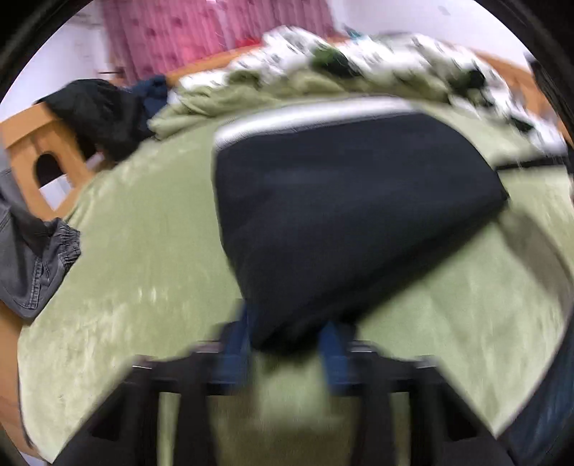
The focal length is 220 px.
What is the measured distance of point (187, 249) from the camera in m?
0.206

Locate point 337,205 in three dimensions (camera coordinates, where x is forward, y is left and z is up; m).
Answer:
(0.137, -0.035, 0.028)

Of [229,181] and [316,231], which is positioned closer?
[316,231]

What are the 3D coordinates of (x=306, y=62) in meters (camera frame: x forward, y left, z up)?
(0.571, -0.080, 0.666)

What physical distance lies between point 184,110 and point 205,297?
744 millimetres

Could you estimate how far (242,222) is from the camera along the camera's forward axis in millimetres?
161

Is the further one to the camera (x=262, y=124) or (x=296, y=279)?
(x=262, y=124)

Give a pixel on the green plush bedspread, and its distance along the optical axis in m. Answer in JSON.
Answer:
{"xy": [144, 251], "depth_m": 0.221}

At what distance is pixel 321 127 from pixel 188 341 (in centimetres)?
25.9

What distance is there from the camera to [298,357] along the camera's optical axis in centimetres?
12.1

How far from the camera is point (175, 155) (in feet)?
1.482

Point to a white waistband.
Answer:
[317, 116]

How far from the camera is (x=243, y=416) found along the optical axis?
0.325ft

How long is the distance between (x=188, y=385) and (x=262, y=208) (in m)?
0.125

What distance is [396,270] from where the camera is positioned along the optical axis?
115 mm

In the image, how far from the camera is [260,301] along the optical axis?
111 millimetres

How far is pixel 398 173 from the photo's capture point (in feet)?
0.522

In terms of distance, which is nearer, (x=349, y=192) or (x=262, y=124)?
(x=349, y=192)

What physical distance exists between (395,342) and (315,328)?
0.057 meters
